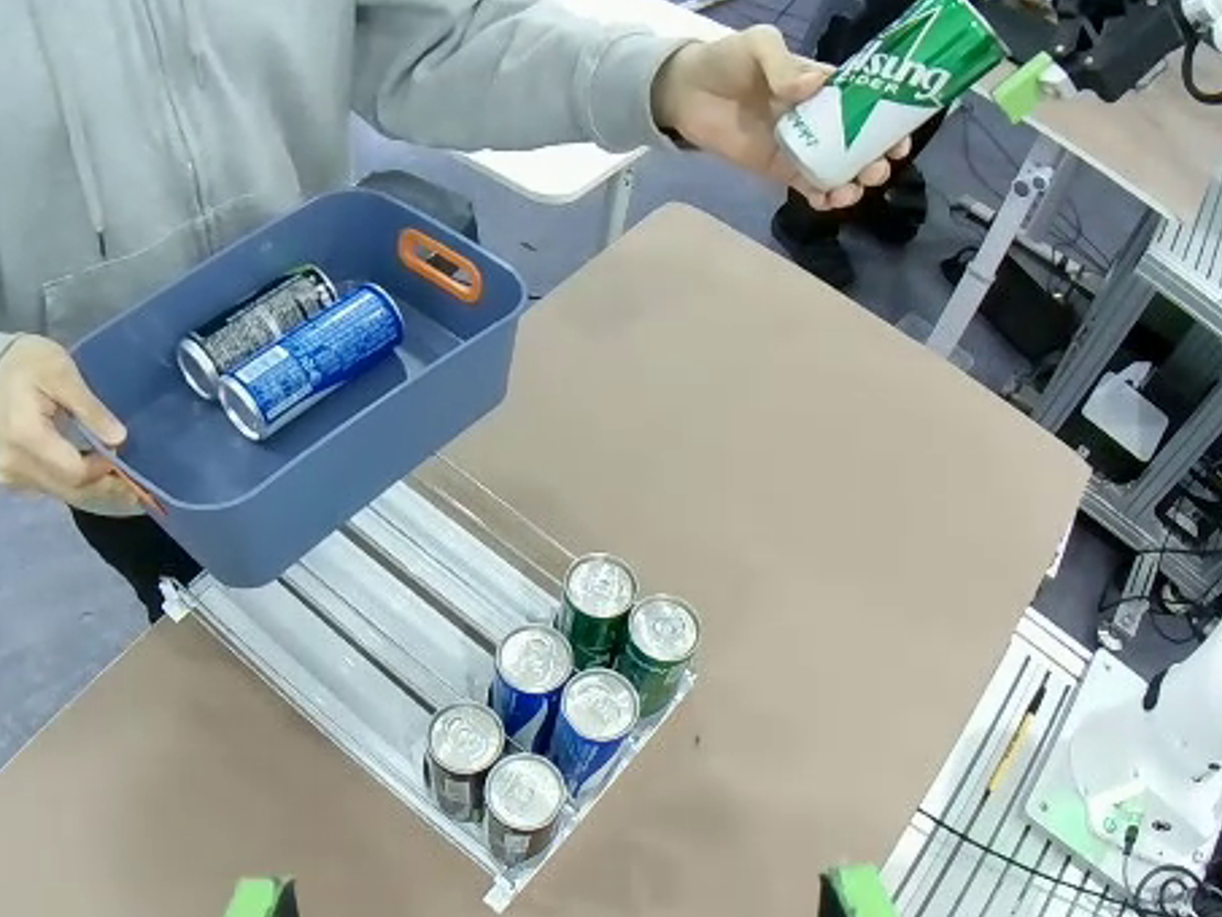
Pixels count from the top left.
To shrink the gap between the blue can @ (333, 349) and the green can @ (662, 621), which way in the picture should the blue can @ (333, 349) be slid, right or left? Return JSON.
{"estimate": "right"}
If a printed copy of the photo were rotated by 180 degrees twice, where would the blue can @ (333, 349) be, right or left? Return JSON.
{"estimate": "left"}
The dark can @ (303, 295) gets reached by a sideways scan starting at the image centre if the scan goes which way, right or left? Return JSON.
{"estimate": "left"}
